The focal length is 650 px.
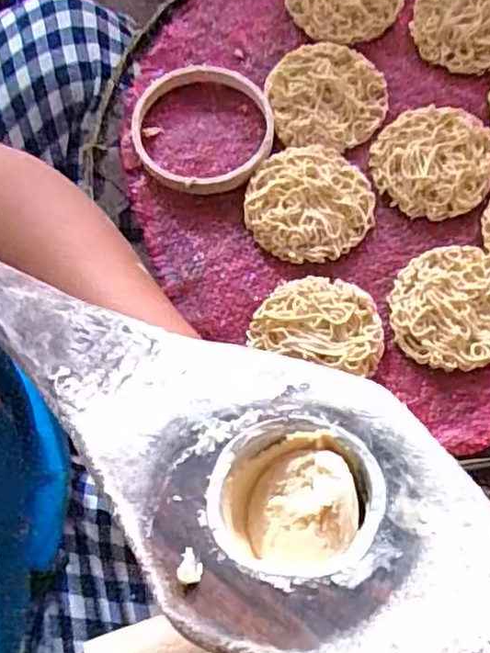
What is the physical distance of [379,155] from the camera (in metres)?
0.415

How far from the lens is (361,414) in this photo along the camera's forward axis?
15.2 cm

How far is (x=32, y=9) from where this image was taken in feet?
1.623

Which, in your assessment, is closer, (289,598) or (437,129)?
(289,598)

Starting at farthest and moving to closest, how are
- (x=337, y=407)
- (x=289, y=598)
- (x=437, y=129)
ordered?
(x=437, y=129) > (x=337, y=407) > (x=289, y=598)

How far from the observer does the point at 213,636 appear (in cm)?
12.5

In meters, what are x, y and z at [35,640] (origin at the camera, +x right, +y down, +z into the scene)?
(-0.123, 0.187, 0.371)

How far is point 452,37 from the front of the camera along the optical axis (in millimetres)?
435

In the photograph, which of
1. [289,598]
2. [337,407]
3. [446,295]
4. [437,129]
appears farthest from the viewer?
[437,129]

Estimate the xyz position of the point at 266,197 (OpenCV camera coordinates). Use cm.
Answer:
(1.4, -7.6, 40.2)

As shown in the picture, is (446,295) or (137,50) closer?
(446,295)

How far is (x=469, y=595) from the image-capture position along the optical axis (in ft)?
0.405

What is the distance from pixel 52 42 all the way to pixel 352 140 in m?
0.225

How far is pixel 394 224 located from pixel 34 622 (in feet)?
1.066

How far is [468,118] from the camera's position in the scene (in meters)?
0.415

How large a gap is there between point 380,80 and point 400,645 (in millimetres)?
385

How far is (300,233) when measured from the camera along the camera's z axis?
15.54 inches

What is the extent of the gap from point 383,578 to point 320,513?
2.1cm

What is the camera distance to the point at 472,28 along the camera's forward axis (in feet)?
1.420

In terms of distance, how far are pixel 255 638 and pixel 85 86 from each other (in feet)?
1.445

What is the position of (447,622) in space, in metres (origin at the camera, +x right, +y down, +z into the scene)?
(0.040, 0.059, 0.120)

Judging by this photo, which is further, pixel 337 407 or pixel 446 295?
pixel 446 295

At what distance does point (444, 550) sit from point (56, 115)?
43.4 cm
